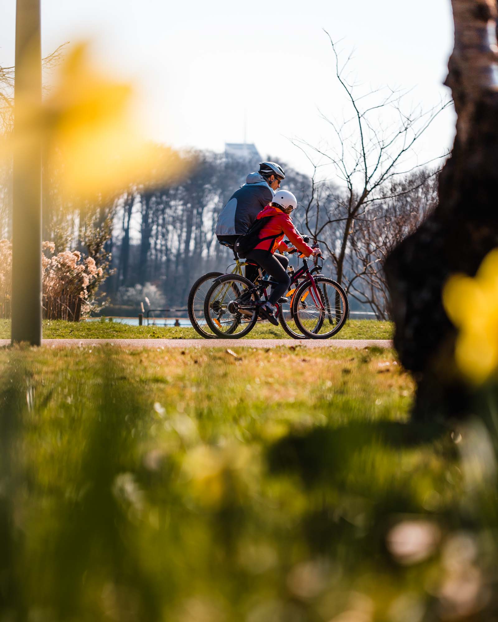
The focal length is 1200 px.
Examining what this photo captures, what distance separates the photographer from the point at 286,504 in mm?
2635

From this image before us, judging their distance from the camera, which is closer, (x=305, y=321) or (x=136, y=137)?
(x=305, y=321)

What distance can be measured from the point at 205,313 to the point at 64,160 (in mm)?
39493

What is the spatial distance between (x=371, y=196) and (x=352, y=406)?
1338 inches

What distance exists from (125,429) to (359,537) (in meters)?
1.85

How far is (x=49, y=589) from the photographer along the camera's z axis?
190cm

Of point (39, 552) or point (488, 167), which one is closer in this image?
point (39, 552)

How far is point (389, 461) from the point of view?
3.24 metres

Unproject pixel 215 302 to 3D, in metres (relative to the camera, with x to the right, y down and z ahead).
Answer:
(-0.39, -0.10, 14.12)

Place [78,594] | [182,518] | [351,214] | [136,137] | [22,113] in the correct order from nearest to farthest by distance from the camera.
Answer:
[78,594]
[182,518]
[22,113]
[351,214]
[136,137]

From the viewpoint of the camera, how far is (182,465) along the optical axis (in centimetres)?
311

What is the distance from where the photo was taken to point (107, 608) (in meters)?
1.78

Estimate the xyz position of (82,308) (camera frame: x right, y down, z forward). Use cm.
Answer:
(-443, -5, 3178)

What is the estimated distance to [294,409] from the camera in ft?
16.5

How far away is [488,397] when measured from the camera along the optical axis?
2898 mm

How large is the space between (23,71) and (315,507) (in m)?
9.40

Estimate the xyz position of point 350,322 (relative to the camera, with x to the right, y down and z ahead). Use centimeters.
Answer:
(203, 24, 2395)

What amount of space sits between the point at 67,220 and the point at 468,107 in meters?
55.6

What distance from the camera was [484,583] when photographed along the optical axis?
1.78 metres

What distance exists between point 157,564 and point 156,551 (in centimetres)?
9

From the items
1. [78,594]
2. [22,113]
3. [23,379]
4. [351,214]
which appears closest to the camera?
[78,594]

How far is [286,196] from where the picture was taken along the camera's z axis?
44.5 ft

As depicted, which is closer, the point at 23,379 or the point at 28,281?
the point at 23,379
